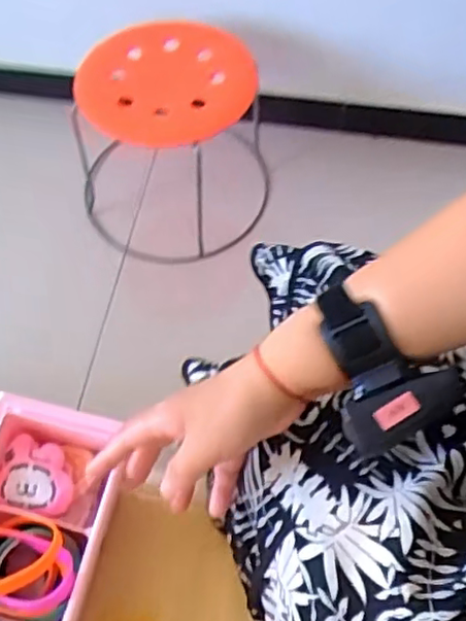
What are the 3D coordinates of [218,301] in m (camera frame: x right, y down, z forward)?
(-0.029, -0.018, 1.242)

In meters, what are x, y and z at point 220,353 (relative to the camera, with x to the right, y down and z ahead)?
(-0.026, 0.087, 1.288)

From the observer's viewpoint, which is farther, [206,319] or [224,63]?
[206,319]

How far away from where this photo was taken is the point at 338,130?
1234mm

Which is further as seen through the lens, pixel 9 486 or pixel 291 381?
pixel 9 486

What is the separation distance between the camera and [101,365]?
1271 millimetres

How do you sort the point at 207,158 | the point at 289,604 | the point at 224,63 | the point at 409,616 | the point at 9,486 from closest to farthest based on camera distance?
the point at 409,616, the point at 289,604, the point at 9,486, the point at 224,63, the point at 207,158

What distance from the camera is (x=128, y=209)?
3.778ft

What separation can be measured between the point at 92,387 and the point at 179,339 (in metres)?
0.204

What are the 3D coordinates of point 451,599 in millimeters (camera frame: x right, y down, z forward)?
(123, 164, 368)

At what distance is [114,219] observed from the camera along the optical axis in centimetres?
117.4

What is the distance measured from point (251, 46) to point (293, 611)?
0.853 metres

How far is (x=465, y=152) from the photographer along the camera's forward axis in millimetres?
1210

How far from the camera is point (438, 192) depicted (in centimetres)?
124.3

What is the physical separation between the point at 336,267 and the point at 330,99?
723mm

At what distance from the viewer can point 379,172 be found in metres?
1.243

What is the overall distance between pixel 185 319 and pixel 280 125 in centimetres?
41.4

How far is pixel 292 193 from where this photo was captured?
1.274m

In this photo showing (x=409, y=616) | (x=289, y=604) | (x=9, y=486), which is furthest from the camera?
(x=9, y=486)

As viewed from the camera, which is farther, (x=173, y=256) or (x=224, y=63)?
(x=173, y=256)

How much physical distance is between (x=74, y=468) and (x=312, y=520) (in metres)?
0.197

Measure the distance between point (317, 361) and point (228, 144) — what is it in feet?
3.005

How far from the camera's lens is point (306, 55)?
107.1cm
